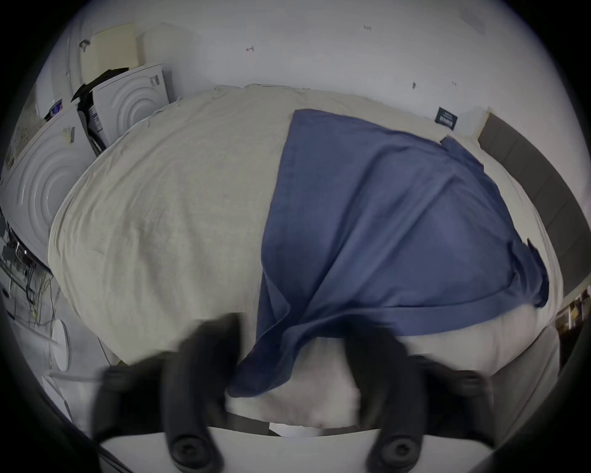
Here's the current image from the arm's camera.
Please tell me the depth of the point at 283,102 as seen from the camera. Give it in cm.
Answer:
about 43.7 cm
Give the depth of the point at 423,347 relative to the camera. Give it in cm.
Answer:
about 12.0 cm
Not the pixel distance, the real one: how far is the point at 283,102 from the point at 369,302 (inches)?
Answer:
about 22.4 in
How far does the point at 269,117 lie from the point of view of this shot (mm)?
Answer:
about 347 mm
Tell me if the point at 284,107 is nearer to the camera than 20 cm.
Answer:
no
